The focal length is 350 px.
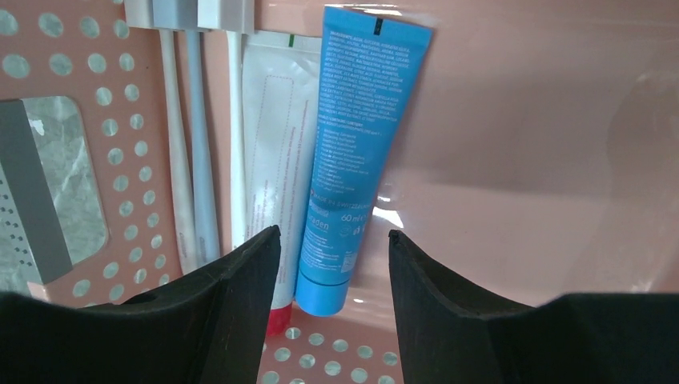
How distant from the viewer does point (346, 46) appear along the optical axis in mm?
146

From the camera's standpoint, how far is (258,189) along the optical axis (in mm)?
178

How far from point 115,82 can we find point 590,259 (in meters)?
0.248

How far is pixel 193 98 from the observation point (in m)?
0.182

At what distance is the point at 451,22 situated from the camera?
14.7cm

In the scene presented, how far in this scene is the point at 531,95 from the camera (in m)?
0.150

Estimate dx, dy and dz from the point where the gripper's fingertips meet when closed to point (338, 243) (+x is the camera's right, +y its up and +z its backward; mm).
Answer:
(2, -7, -21)

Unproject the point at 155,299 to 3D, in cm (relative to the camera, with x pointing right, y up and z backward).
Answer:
(-3.9, -2.3, -7.2)

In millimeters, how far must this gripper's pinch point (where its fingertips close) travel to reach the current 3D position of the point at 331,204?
19

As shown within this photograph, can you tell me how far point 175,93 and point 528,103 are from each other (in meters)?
0.175

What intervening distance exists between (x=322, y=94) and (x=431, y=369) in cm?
11.8

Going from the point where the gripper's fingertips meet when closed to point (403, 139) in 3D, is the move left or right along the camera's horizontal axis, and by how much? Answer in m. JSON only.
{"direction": "right", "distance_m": 0.034}

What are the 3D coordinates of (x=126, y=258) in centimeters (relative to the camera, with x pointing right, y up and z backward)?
(-12.2, -3.8, -19.2)

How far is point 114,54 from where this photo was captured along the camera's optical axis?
0.163 m

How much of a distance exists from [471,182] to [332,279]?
85 mm

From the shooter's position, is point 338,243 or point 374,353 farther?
point 374,353

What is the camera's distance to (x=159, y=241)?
0.701 ft

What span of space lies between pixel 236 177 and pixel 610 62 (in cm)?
17.5

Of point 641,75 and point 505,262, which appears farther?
point 505,262

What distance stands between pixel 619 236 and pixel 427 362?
5.63 inches

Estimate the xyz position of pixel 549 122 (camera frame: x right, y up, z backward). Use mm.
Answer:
(90, 30, -152)

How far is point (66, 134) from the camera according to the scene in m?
0.150

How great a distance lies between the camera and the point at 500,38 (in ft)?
0.474

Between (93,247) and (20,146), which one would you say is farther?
(93,247)

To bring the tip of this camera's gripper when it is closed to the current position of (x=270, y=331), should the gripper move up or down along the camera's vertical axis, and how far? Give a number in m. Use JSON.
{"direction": "down", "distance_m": 0.063}

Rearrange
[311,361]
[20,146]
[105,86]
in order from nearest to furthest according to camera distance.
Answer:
[20,146] → [105,86] → [311,361]

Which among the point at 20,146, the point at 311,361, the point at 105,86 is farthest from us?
the point at 311,361
